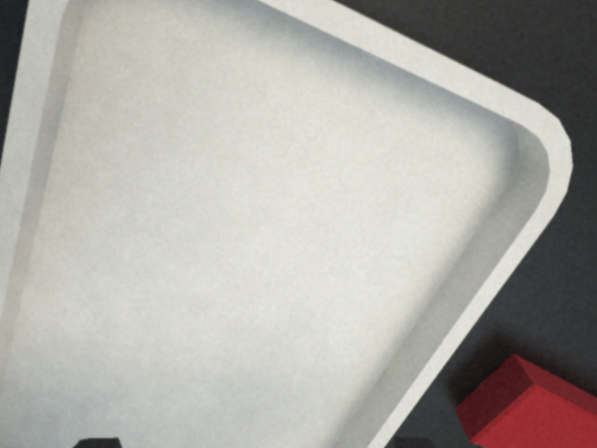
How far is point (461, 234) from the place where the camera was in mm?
152

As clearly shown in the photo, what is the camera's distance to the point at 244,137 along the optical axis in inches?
5.13

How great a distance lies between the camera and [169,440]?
18.4 centimetres

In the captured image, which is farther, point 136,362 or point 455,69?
point 136,362

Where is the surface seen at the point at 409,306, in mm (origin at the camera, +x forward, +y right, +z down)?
(164, 38, 28)

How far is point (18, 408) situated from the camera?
16.9cm

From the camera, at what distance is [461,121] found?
0.440 ft

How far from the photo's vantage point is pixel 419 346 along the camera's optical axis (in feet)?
0.530

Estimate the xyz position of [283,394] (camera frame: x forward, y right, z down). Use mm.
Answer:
(178, -5, 62)

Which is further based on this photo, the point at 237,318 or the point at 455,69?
the point at 237,318

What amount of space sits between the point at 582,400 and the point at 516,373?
0.114 feet

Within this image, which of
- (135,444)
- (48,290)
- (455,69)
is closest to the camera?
(455,69)

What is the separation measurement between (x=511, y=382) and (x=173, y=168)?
0.463 ft

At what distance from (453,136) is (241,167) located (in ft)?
0.195

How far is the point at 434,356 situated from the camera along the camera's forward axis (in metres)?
0.154

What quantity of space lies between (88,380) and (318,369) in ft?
0.255

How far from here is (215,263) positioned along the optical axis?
0.148 metres
